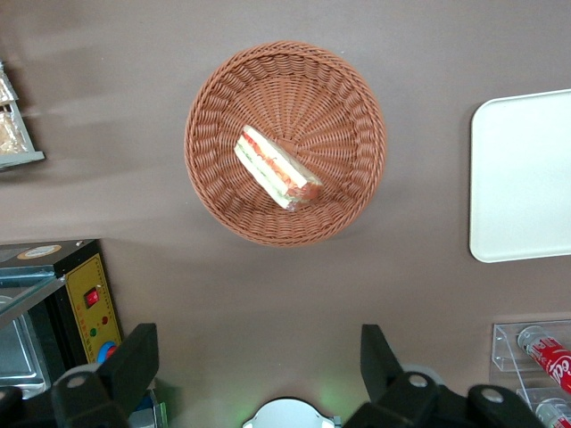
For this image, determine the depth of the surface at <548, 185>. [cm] 54.8
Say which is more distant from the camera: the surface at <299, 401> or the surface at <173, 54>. surface at <299, 401>
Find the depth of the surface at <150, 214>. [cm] 59.4
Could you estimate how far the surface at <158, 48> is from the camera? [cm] 52.0
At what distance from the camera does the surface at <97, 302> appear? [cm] 58.3
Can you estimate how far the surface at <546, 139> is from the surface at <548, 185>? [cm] 7.5
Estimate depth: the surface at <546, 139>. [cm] 52.8
